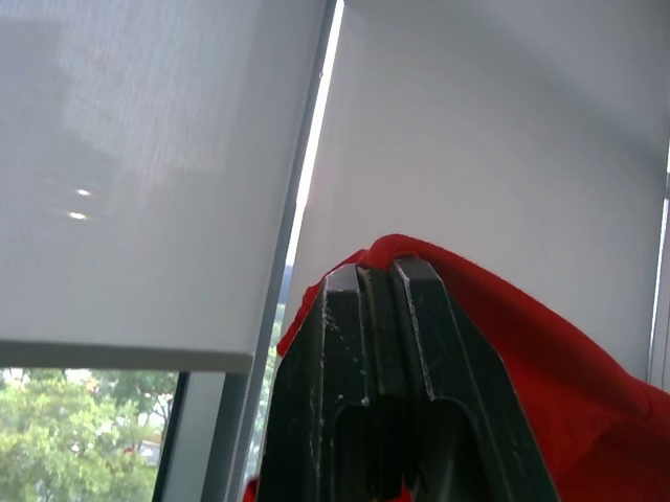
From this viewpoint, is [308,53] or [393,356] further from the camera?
[308,53]

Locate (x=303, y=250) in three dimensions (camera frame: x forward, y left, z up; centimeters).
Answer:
(66.7, 5.3, -0.1)

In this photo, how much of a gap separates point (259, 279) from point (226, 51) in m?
0.35

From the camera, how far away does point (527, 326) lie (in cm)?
9.9

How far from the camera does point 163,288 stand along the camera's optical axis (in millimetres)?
590

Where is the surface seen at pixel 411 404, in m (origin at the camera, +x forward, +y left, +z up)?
(0.060, -0.011, -0.023)

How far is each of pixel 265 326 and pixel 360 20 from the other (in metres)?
0.55

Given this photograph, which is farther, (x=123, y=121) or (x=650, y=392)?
(x=123, y=121)

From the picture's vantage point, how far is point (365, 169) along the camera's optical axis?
0.72 metres

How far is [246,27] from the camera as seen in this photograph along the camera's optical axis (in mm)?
631

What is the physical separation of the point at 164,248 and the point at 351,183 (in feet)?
1.04

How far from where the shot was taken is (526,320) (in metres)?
0.10

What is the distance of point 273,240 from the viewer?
66.4cm

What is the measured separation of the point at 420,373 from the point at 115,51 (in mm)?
645

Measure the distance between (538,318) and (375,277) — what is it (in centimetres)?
4.7

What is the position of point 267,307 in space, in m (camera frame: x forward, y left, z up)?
(0.653, 0.108, -0.092)

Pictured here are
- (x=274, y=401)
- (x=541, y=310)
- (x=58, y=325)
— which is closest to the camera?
(x=274, y=401)

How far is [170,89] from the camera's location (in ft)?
1.91

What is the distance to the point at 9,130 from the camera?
0.50 meters

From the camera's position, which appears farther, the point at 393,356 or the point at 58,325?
the point at 58,325

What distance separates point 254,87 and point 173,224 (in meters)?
0.25

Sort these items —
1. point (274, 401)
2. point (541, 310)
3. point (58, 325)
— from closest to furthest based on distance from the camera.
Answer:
1. point (274, 401)
2. point (541, 310)
3. point (58, 325)

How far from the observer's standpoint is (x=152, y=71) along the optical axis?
57.0 centimetres
